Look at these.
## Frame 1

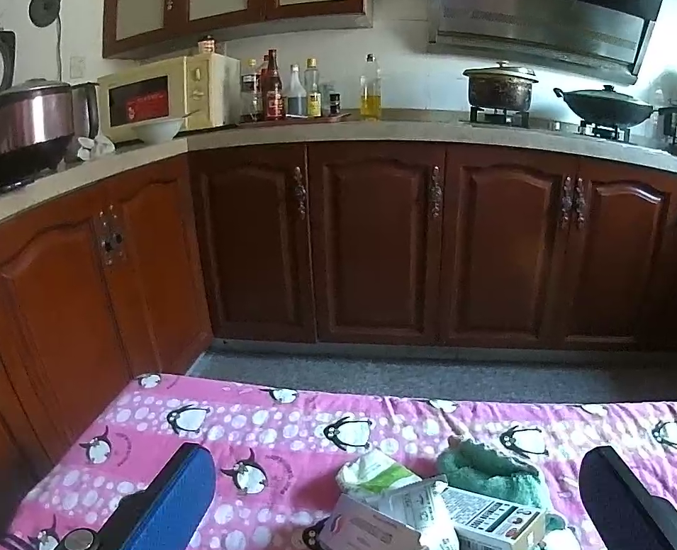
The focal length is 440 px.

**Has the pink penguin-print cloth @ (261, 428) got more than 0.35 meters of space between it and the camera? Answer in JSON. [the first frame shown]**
{"estimate": true}

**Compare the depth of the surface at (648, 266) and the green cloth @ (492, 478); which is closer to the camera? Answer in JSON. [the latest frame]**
{"estimate": "green cloth @ (492, 478)"}

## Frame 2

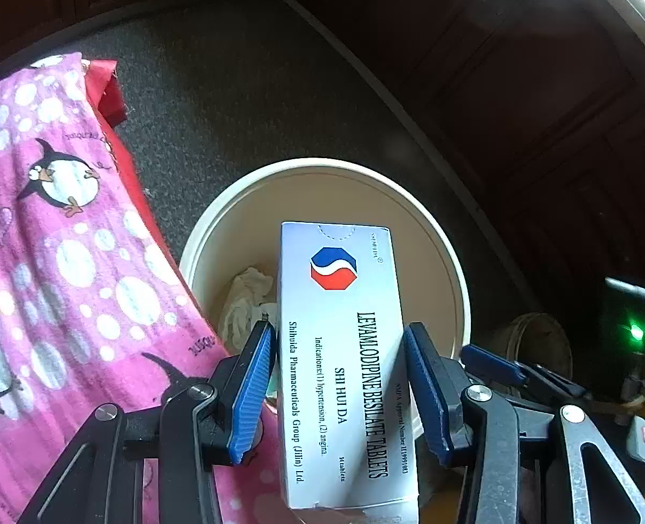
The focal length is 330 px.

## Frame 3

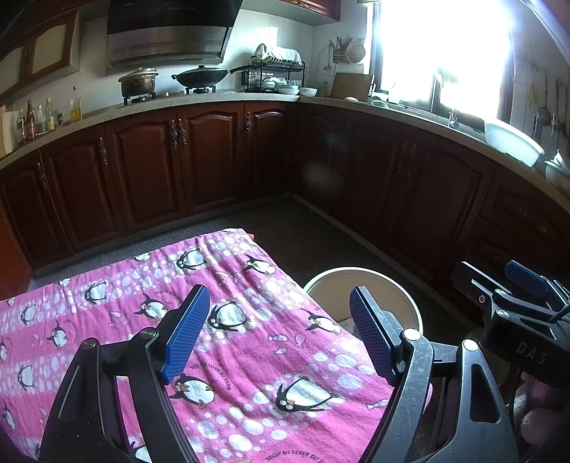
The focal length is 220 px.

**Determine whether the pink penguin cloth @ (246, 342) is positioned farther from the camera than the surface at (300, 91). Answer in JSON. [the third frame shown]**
{"estimate": false}

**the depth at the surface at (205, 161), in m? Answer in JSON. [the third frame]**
{"estimate_m": 1.20}

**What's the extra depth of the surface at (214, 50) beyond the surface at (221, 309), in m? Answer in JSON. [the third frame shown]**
{"estimate_m": 0.92}

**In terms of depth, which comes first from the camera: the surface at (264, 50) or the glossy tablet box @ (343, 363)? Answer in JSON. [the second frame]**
{"estimate": "glossy tablet box @ (343, 363)"}

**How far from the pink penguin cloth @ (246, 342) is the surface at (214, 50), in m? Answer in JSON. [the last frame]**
{"estimate_m": 1.83}

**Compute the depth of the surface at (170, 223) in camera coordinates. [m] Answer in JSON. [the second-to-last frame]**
{"estimate_m": 0.68}

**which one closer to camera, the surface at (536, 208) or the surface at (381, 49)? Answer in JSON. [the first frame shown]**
{"estimate": "surface at (536, 208)"}

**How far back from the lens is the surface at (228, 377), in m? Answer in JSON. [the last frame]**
{"estimate_m": 0.21}

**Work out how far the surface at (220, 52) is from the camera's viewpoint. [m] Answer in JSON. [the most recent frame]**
{"estimate_m": 1.24}

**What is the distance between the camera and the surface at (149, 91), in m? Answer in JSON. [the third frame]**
{"estimate_m": 0.96}

